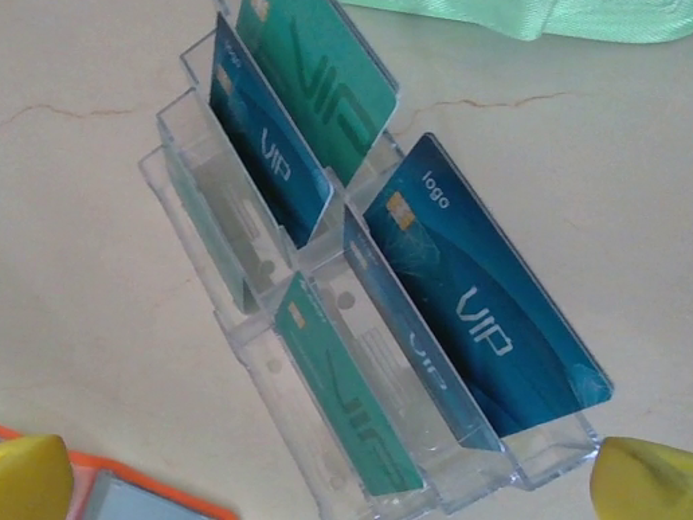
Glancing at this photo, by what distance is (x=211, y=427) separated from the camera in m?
0.25

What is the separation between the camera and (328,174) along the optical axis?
172 millimetres

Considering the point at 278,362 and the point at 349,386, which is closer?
the point at 349,386

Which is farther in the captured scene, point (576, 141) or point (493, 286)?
point (576, 141)

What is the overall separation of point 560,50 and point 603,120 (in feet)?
0.14

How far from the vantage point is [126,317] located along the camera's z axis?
27.3cm

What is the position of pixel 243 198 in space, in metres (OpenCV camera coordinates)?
(-0.054, -0.032, 0.276)

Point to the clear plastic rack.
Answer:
[207, 207]

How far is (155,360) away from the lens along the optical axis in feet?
0.87

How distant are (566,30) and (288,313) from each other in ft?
0.59

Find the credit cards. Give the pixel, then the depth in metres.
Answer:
[488, 305], 0.151 metres

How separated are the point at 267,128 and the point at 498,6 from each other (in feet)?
0.40

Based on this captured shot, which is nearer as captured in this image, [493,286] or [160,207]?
[493,286]

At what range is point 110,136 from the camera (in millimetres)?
298

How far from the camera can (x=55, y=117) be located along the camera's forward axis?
307 mm

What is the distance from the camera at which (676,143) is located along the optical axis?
24.9 cm

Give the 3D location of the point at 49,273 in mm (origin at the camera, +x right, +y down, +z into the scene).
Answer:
(-166, 7, 285)

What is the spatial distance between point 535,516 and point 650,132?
0.18 meters

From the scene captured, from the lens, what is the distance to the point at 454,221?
0.498 ft
